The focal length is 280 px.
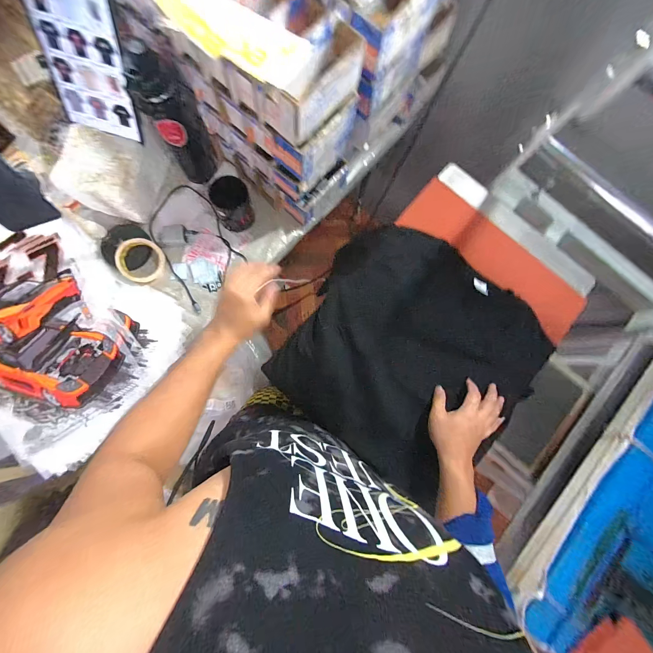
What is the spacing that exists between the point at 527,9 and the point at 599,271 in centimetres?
66.8

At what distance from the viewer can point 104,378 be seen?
0.633 meters

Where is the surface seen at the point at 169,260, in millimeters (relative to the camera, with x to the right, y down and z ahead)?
(-386, -161, 696)

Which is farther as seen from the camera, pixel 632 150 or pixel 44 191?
pixel 632 150

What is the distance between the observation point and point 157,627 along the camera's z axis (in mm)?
141

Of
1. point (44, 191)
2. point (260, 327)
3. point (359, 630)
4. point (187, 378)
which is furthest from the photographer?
point (44, 191)

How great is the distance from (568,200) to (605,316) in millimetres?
453

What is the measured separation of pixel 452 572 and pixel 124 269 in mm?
797

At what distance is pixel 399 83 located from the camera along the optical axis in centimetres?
58.5

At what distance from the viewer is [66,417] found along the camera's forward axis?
2.049 ft

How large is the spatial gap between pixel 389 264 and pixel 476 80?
1.736ft

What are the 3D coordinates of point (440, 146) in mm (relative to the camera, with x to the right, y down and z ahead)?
(327, -514, 810)

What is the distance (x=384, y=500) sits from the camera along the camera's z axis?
0.296 m

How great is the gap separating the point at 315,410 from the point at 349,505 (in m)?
0.304

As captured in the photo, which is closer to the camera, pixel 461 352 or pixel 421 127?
pixel 461 352

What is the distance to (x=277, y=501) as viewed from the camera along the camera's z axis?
0.726 ft

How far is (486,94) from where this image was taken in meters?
0.684

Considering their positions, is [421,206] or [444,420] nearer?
[444,420]

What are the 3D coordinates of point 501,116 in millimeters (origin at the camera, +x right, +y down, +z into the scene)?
(423, -508, 685)

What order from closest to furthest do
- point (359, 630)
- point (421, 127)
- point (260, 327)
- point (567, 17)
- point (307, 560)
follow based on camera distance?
point (359, 630) < point (307, 560) < point (260, 327) < point (567, 17) < point (421, 127)

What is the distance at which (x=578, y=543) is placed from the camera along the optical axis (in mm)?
429

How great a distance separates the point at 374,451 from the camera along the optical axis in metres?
0.531

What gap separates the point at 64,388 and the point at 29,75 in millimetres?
830
